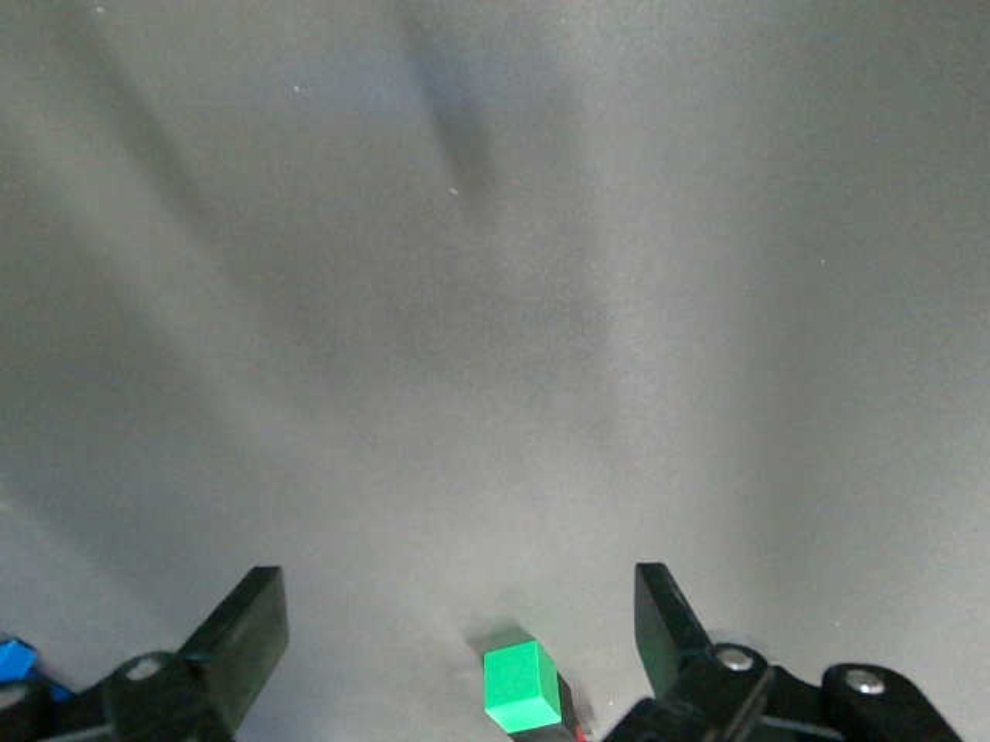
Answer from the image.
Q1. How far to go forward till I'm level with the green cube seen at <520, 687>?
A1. 16.6 centimetres

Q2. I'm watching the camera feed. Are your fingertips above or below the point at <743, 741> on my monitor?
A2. Above

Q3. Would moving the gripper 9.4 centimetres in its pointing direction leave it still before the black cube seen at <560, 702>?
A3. Yes

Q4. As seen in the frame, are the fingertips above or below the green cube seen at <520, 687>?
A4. Above

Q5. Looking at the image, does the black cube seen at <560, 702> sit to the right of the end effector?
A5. Yes

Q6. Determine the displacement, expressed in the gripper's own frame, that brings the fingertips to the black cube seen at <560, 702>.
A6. Right: 4.7 centimetres, down: 15.3 centimetres, forward: 18.7 centimetres

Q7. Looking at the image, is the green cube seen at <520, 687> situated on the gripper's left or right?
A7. Right

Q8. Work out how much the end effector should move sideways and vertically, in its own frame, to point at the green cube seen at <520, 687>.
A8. Right: 2.2 centimetres, down: 13.0 centimetres

